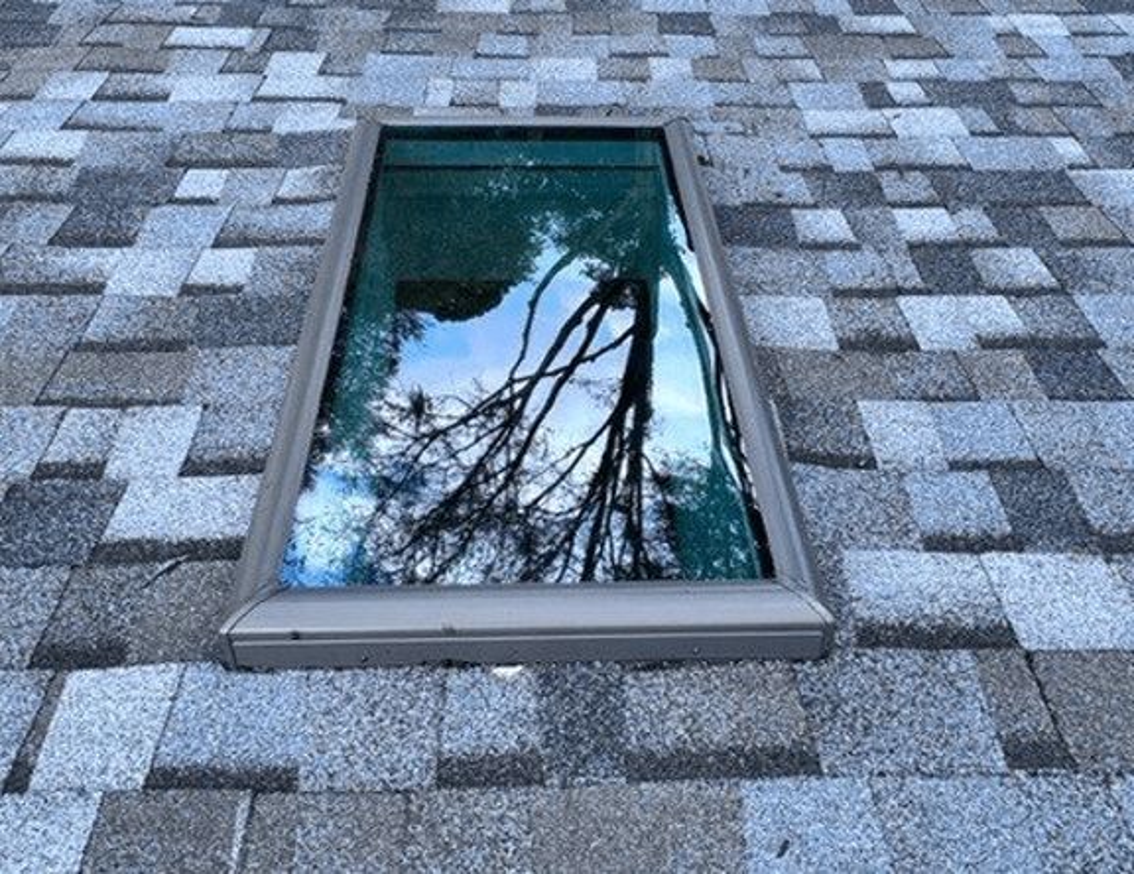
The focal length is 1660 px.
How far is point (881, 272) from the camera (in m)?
2.49
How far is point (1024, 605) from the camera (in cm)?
190.3
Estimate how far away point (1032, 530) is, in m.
2.00
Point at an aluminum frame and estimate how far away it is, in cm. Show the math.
Position in the image: (522, 609)
Endpoints: (262, 497), (794, 508)
Size in the image = sqrt((794 - 262)^2 + (508 - 497)^2) = 532 px
Physical size: about 58.0 cm
Distance from the camera = focal length * physical size / size in the image = 1660 * 58.0 / 532 = 181.0 cm
